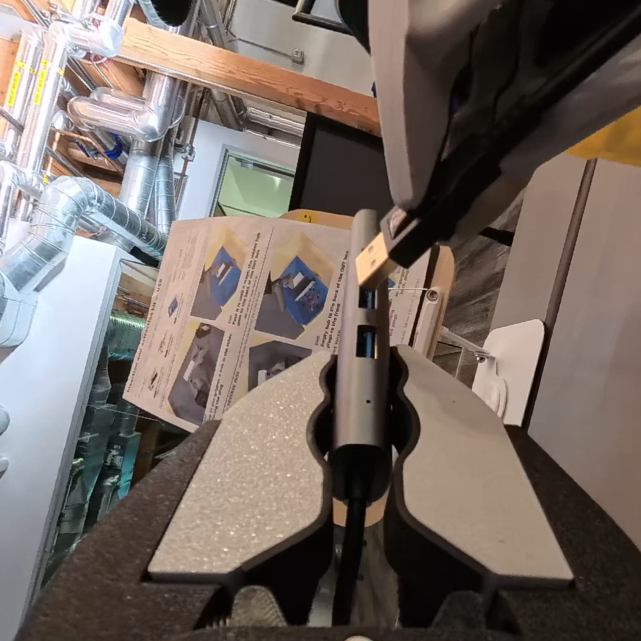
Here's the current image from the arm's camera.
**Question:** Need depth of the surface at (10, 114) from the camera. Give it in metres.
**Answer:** Roughly 2.689 metres.

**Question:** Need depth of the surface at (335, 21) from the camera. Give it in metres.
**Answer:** Roughly 0.853 metres.

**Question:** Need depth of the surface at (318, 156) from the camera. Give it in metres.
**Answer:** Roughly 0.985 metres.

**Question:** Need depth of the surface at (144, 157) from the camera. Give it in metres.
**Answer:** Roughly 3.588 metres.

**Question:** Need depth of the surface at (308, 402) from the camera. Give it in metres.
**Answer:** Roughly 0.099 metres.

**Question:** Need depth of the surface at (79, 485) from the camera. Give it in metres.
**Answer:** Roughly 3.428 metres.

